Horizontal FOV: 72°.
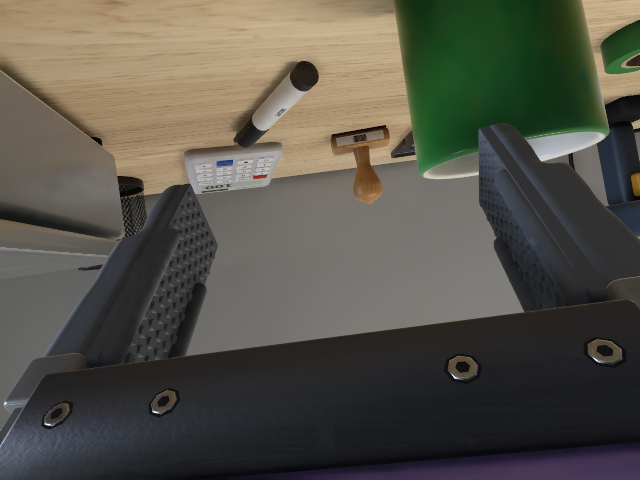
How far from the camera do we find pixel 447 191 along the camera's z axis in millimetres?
692

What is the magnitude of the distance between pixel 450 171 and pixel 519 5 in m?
0.086

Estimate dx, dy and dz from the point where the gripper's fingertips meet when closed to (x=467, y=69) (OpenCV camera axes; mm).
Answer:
(52, -50, 20)

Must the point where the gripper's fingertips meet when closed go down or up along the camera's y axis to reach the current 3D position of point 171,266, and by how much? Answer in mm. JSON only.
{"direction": "down", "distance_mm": 24}

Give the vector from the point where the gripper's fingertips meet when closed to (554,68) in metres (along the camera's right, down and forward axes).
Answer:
(0.081, -0.047, 0.012)

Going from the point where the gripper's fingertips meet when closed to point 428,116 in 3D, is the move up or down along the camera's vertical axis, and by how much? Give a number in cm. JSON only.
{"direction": "up", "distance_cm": 3.6}

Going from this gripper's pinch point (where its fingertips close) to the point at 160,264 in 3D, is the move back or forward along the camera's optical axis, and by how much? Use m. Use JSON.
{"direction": "back", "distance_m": 0.035}

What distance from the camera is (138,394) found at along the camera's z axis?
6.8 centimetres

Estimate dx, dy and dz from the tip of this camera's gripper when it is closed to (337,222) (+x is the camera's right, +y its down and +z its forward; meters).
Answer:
(0.021, -0.010, 0.515)

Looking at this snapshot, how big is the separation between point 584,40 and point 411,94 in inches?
2.70

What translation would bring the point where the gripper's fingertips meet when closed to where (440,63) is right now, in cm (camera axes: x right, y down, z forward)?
(4.3, -5.5, 2.7)

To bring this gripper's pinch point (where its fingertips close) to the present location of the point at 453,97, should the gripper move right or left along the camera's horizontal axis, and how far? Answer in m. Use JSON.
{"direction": "right", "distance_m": 0.048}

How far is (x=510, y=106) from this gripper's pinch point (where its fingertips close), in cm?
7.5

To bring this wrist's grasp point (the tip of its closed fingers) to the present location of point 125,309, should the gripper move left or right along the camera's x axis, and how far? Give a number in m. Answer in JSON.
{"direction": "left", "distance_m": 0.051}

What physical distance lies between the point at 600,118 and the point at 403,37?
8.9 centimetres

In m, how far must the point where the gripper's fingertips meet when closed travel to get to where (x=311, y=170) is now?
0.494

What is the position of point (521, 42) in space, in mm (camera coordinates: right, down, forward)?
(75, -73, 165)

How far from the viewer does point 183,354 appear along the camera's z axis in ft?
0.399

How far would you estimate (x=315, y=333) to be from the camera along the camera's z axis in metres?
0.653

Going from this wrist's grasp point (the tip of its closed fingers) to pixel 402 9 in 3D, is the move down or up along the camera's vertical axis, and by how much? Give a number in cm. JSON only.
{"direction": "up", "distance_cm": 8.7}
